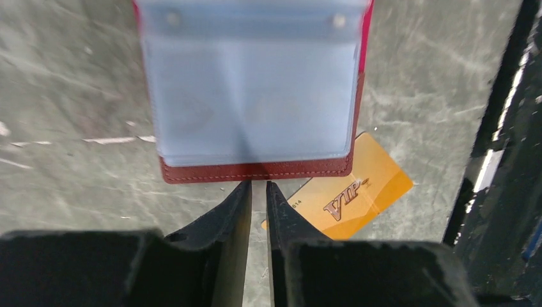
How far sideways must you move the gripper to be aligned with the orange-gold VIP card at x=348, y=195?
0.054 m to the right

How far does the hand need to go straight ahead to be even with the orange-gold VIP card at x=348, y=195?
0.008 m

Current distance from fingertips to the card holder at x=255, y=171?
0.009 m

